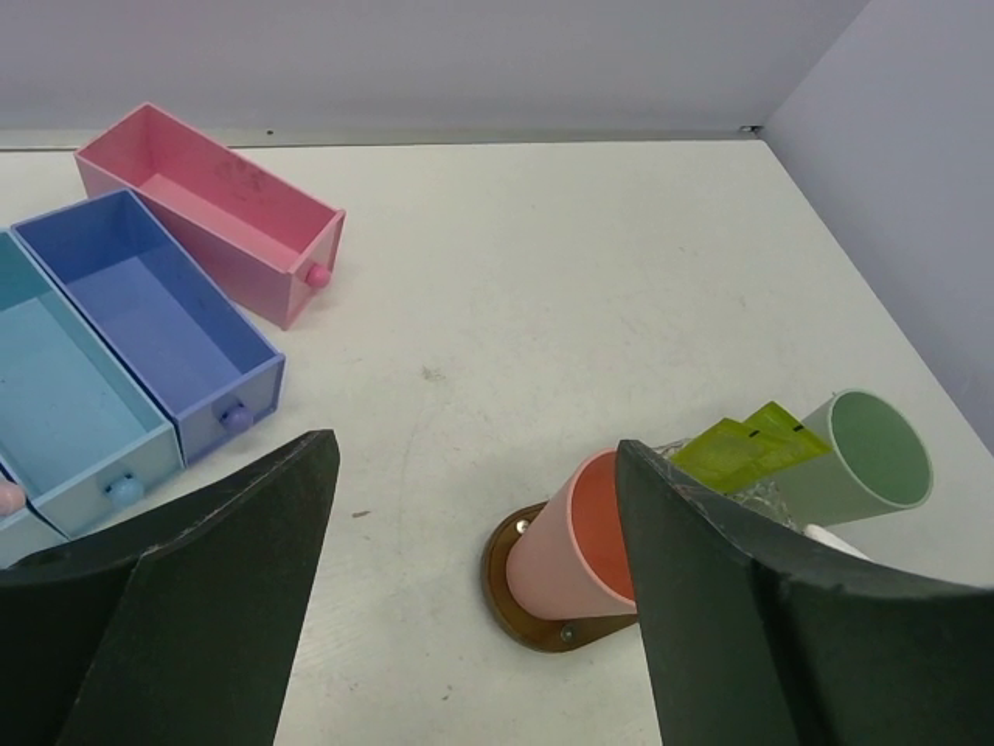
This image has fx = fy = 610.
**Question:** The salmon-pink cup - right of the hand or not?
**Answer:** Yes

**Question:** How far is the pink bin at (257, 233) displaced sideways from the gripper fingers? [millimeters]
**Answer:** left: 194

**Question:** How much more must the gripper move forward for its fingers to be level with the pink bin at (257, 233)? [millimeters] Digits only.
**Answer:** 323

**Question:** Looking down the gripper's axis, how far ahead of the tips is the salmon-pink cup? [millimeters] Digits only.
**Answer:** 44

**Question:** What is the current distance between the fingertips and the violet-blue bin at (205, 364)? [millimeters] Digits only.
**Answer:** 354

